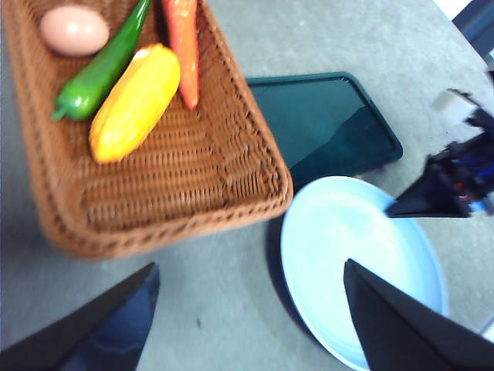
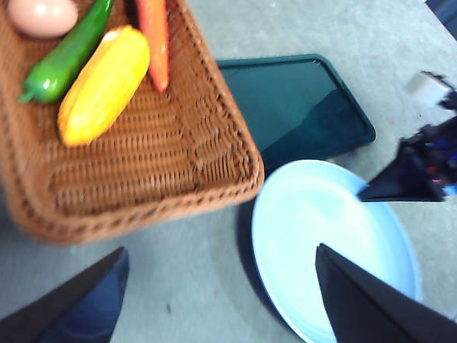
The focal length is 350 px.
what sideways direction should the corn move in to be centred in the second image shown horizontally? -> right
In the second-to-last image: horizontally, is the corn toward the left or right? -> left
